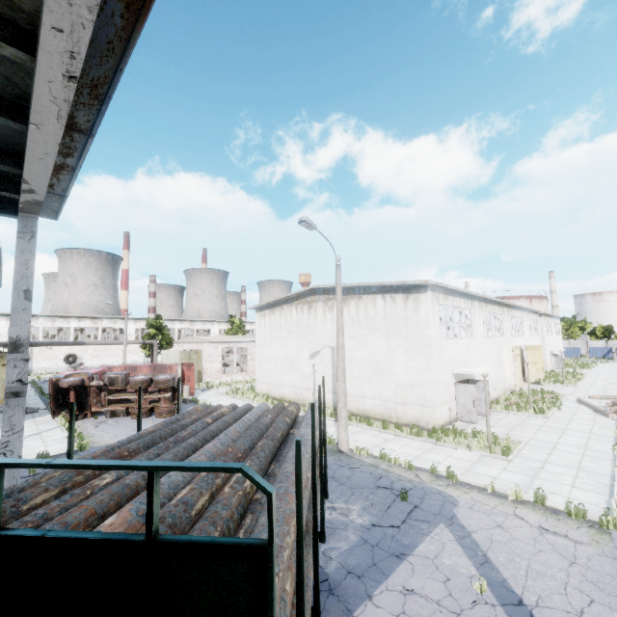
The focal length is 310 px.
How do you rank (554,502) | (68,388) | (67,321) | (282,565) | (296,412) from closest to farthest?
(282,565)
(296,412)
(554,502)
(68,388)
(67,321)

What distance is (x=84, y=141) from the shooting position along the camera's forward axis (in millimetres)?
4527

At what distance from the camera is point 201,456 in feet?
12.5

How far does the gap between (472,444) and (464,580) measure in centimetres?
867

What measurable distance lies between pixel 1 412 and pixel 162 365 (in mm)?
11286

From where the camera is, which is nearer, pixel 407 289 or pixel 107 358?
pixel 407 289

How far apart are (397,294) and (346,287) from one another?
3.93 m

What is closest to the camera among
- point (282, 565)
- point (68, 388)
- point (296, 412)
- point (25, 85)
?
point (282, 565)

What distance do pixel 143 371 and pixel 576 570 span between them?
27.8m

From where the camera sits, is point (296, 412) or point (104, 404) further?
point (104, 404)

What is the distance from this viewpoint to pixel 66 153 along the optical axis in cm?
482

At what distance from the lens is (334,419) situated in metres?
19.0

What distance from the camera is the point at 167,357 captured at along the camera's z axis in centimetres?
4153

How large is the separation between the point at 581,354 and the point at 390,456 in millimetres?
80945

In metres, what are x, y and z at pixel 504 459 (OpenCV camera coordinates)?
(7.99, 6.15, 12.57)

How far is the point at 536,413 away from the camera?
19.7m

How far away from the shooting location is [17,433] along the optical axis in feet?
18.8

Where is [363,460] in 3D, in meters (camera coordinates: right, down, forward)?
(2.31, 6.33, 12.86)

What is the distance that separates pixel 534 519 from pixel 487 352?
56.0ft

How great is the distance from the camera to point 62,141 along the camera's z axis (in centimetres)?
452

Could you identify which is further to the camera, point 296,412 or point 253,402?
point 253,402

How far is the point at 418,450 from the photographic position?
13.8 meters

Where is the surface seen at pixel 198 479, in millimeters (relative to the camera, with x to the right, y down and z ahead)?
(-1094, 1697, 3059)
